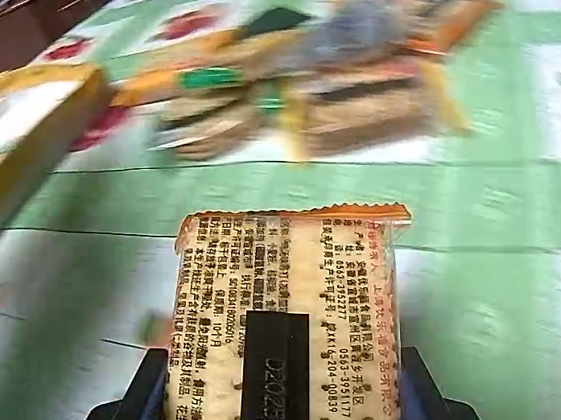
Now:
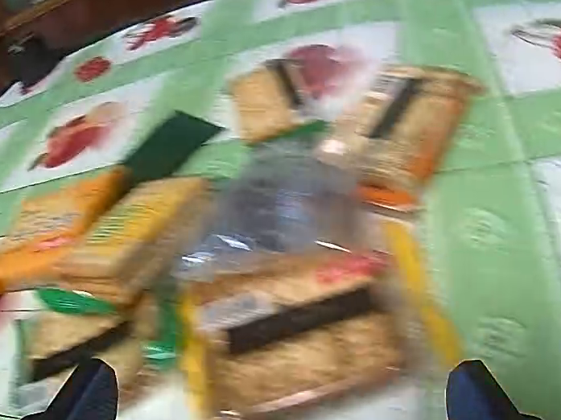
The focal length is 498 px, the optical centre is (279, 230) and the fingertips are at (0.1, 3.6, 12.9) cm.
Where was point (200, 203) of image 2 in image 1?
[299, 38]
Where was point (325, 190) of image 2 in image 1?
[385, 24]
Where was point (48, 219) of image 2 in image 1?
[177, 58]
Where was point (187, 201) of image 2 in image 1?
[289, 38]
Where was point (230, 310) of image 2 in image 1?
[322, 84]
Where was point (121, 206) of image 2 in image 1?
[239, 44]
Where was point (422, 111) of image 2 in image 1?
[457, 7]
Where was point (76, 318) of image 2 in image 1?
[204, 98]
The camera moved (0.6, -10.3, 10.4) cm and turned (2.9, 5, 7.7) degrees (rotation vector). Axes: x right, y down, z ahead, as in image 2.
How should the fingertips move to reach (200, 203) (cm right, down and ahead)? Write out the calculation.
Match in image 1: (299, 38)
Lens distortion: too large to triangulate
Depth ~ 23.8 cm
Right of the camera = (x - centre x) * depth / focal length = (200 - 279) * 23.8 / 498 = -3.8 cm
Down from the camera = (y - centre y) * depth / focal length = (203 - 230) * 23.8 / 498 = -1.3 cm
From the fingertips = (right, down, depth) - fingertips = (-3.8, -1.3, 23.8) - (0.1, 3.6, 12.9) = (-3.9, -4.9, 10.9) cm
Between the fingers? no
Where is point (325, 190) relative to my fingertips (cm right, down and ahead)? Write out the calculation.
Match in image 1: (385, 24)
Lens distortion: too large to triangulate
Depth ~ 18.0 cm
Right of the camera = (x - centre x) * depth / focal length = (325 - 279) * 18.0 / 498 = 1.7 cm
Down from the camera = (y - centre y) * depth / focal length = (190 - 230) * 18.0 / 498 = -1.4 cm
From the fingertips = (right, down, depth) - fingertips = (1.7, -1.4, 18.0) - (0.1, 3.6, 12.9) = (1.6, -5.0, 5.1) cm
Between the fingers? no
